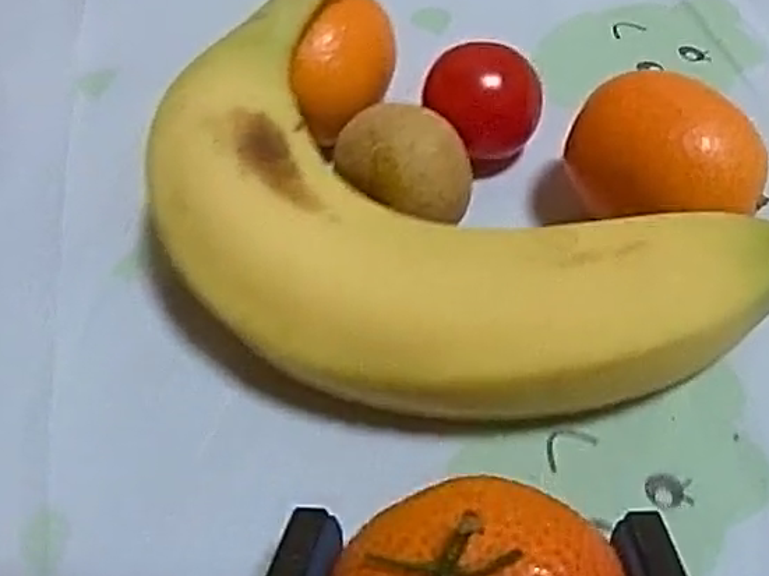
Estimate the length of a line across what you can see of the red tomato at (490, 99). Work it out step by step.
Real span ≈ 2.6 cm
Opposite edges: (448, 51), (526, 141)
Apparent span = √((526 - 448)² + (141 - 51)²) = 119 px
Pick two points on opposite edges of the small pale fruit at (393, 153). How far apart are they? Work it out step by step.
Real span ≈ 2.7 cm
Opposite edges: (339, 135), (472, 179)
Apparent span = √((472 - 339)² + (179 - 135)²) = 140 px
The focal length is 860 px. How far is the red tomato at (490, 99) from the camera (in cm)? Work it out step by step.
Depth = focal length · real span / apparent span = 860 · 2.6 / 119 = 18.8 cm
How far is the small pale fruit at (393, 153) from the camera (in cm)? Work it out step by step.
Depth = focal length · real span / apparent span = 860 · 2.7 / 140 = 16.6 cm
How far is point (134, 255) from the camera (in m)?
0.17
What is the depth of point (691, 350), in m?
0.14
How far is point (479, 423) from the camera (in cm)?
14.8
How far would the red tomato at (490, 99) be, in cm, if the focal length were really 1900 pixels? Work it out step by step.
Depth = focal length · real span / apparent span = 1900 · 2.6 / 119 = 41.5 cm
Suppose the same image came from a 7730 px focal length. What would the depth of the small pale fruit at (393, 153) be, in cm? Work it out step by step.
Depth = focal length · real span / apparent span = 7730 · 2.7 / 140 = 149.1 cm
